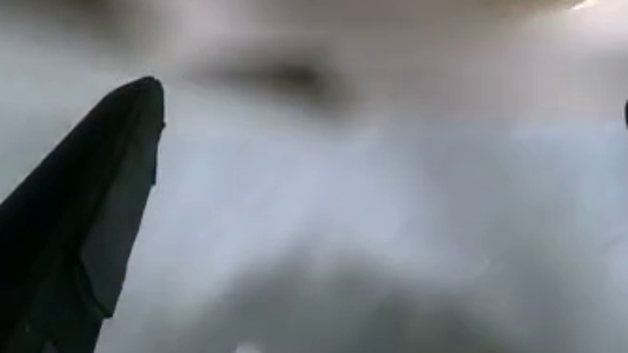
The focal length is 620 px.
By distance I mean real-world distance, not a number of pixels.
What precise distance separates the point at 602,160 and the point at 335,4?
0.452m

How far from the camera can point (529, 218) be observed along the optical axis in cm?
67.3

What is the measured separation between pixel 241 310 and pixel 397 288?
20.7 centimetres

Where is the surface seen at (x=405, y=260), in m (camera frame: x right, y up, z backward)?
(0.108, -0.097, -0.726)

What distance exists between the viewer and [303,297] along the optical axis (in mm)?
774

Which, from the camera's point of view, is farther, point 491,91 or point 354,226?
point 354,226

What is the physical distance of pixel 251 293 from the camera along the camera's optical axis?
2.634 ft

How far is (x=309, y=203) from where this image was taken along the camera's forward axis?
774 millimetres

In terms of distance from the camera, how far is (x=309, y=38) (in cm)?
32.1

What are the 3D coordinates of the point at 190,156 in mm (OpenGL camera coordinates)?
(-163, 28, -842)

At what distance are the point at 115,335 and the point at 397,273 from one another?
1.338ft

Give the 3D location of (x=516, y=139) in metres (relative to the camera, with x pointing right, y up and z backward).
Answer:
(0.228, 0.041, -0.679)

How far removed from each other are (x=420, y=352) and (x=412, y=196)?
0.177 m

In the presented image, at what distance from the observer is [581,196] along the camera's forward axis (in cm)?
65.2

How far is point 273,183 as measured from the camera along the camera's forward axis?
0.793m

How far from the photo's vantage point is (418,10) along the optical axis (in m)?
0.293

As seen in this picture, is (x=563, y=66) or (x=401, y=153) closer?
(x=563, y=66)

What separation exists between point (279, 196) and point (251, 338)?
0.596 feet

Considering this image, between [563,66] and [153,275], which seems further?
[153,275]

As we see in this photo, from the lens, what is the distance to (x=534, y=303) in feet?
2.199

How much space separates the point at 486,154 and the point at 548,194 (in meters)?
0.080
